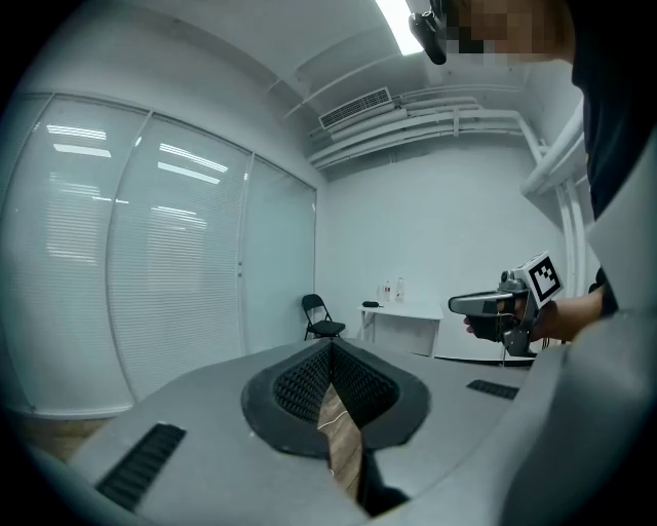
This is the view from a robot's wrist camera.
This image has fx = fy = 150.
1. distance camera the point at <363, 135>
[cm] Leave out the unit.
161.8
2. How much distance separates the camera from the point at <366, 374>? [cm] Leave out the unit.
6.7
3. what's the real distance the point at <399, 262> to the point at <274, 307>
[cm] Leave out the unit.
162.1
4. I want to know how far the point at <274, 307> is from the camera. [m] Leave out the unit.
1.700
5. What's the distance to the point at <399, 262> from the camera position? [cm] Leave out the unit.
185.7
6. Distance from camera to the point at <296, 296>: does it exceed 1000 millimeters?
yes
